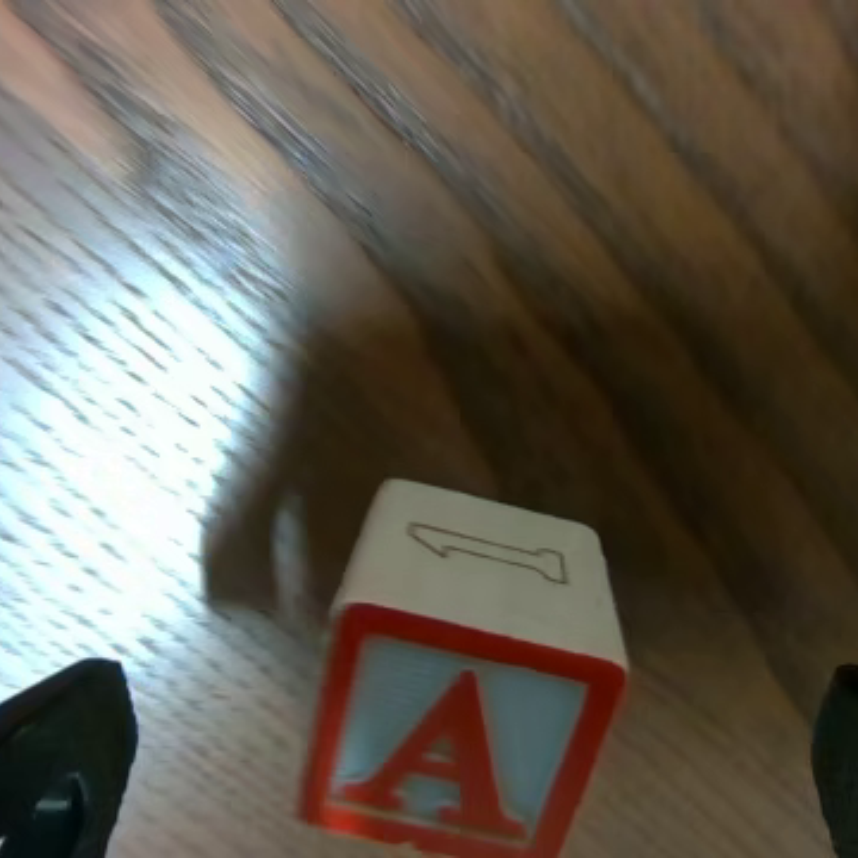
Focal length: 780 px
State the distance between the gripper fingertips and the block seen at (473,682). approximately 1.9 cm
